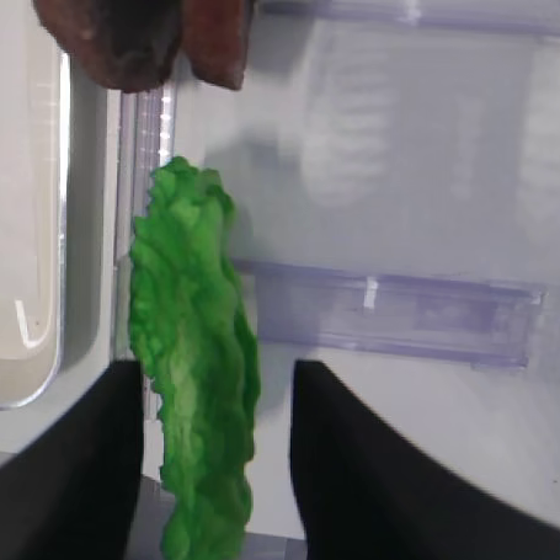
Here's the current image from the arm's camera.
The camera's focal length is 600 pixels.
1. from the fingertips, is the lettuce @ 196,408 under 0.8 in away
no
